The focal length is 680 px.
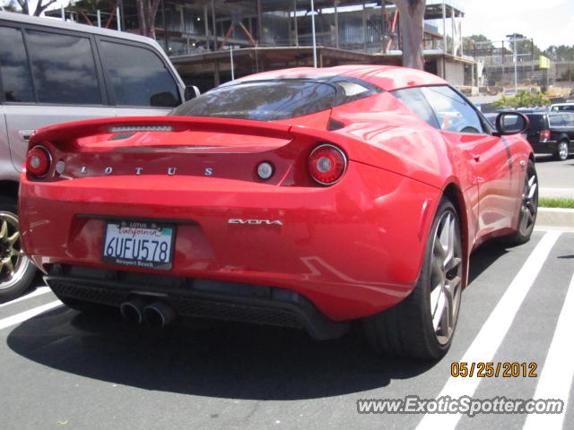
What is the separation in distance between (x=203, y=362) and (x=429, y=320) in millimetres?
1165

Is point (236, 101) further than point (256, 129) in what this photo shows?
Yes

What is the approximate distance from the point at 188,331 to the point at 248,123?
1561 millimetres

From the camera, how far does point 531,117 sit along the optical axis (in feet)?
65.7

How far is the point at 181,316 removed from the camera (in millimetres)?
3254

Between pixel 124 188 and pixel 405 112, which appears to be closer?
pixel 124 188

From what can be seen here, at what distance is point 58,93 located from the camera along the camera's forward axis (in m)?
5.18

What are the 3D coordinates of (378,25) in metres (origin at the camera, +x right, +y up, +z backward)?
(7.12, 14.83, -52.84)

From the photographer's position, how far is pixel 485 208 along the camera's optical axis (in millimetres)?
4371

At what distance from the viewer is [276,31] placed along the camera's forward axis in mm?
50656

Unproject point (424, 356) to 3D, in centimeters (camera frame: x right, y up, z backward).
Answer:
(66, -68, -326)

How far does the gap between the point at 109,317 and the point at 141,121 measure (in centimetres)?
159

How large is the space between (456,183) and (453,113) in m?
1.02

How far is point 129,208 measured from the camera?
3039 millimetres

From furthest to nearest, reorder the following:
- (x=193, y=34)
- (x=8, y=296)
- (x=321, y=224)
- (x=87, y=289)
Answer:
(x=193, y=34) > (x=8, y=296) > (x=87, y=289) > (x=321, y=224)

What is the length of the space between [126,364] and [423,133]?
6.34ft

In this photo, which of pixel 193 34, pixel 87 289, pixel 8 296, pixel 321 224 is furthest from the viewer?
pixel 193 34

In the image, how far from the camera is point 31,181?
136 inches

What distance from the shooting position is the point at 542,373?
10.6 ft

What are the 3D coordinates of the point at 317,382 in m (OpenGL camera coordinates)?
(0.15, -0.79, -3.19)

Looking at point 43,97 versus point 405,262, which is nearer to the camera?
point 405,262

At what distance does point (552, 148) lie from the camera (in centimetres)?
1939

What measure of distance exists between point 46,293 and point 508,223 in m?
3.51
